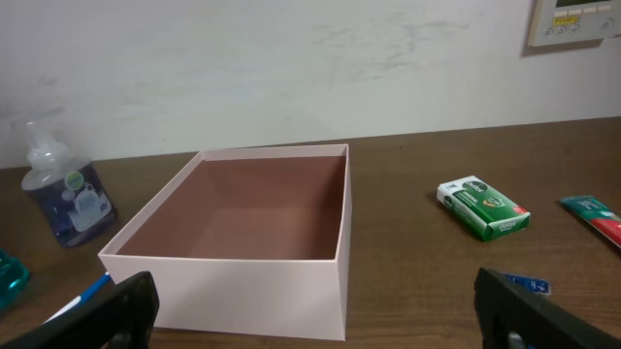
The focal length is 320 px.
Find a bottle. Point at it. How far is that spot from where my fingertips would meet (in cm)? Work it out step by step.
Where the fingertips would meet: pixel (307, 288), depth ≈ 9.5 cm
Bottle: pixel (61, 183), depth ≈ 39.1 cm
Ahead = object depth - fingertip depth = 39.1 - 9.5 = 29.6 cm
Right of the fingertips ≈ -30.9 cm
Down from the fingertips ≈ -2.2 cm
Distance = sqrt(ahead^2 + right^2 + down^2) = sqrt(29.6^2 + (-30.9)^2 + (-2.2)^2) = 42.8 cm
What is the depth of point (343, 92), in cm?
59.0
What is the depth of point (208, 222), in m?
0.426
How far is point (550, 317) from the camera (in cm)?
6.4
